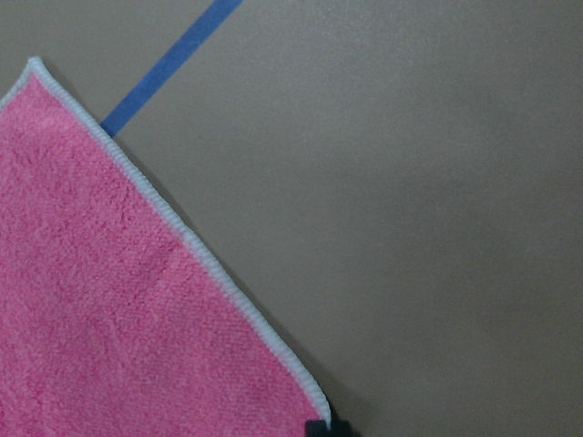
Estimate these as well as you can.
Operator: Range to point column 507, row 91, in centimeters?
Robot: 14.9 cm.
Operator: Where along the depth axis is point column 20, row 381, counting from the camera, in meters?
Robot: 0.206 m.
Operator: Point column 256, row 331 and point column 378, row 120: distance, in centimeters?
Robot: 9.7 cm.
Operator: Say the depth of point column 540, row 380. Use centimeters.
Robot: 14.2 cm.
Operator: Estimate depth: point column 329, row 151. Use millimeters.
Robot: 167 mm.
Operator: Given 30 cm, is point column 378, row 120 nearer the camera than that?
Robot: Yes.
